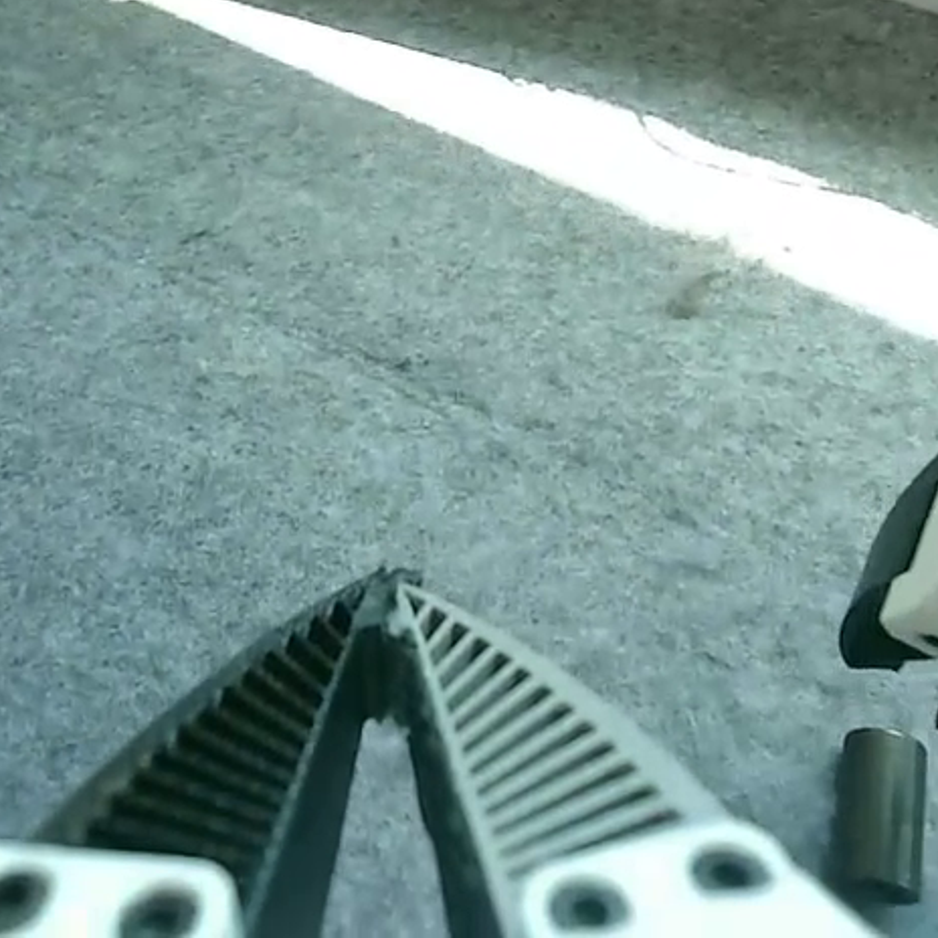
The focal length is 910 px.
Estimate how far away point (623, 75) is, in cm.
36.5
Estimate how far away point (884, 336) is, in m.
0.295
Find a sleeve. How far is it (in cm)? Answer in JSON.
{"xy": [880, 813], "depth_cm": 20.0}
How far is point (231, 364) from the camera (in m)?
0.277
